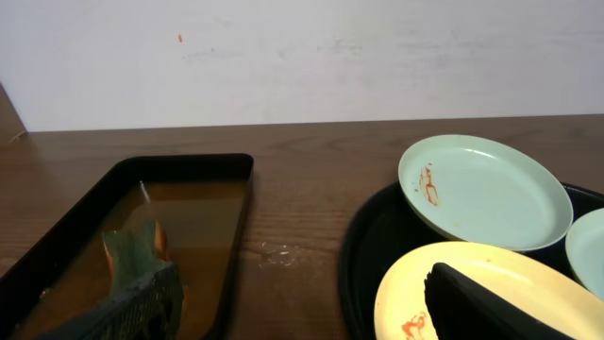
Prompt: what vertical direction in the picture gets the gripper away from the yellow plate at (535,288), down or up?
Response: up

Prompt: With a reach of 11 centimeters from the fingertips, would the gripper be able to touch the tray at (389,231) without moving the arm?
Response: Nope

Prompt: Moving the yellow plate at (535,288) toward the tray at (389,231): is that a move to the left or to the right in this view?
Response: left

Prompt: Is 6 centimeters forward too far, in the sense that the gripper's fingertips would go past the yellow plate at (535,288)?
Response: Nope

